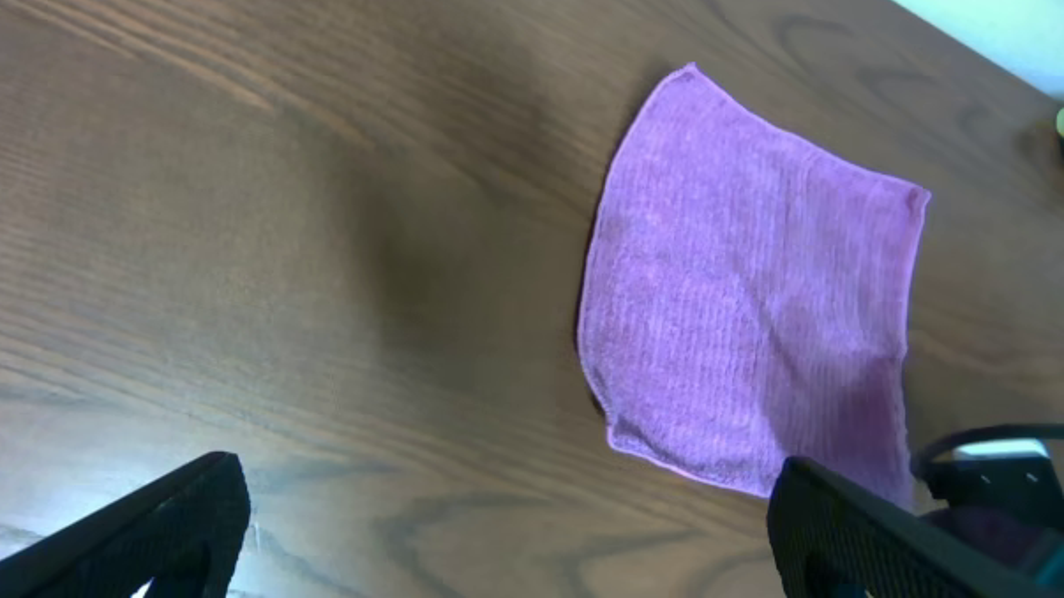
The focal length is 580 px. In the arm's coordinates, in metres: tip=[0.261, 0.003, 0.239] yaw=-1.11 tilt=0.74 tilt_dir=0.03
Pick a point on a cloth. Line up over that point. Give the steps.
Cloth: pixel (743, 316)
Spot straight below the gripper: (343, 424)
Offset right in the picture ≈ 0.288 m
Offset up in the picture ≈ 0.078 m
Picture right, in the arm's axes = (cos(yaw), sin(yaw)) = (cos(-1.11), sin(-1.11)) = (0.445, -0.896)
Picture up, in the arm's axes = (-sin(yaw), cos(yaw)) = (0.896, 0.445)
Move = offset right * picture right + offset up * picture up = 0.288 * (0.445, -0.896) + 0.078 * (0.896, 0.445) = (0.198, -0.223) m
New position = tip + move = (0.261, 0.003) + (0.198, -0.223) = (0.459, -0.220) m
Distance to move = sqrt(0.198^2 + (-0.223)^2) = 0.298 m
Lined up before the move (within 0.02 m)? 0.298 >= 0.02, so no
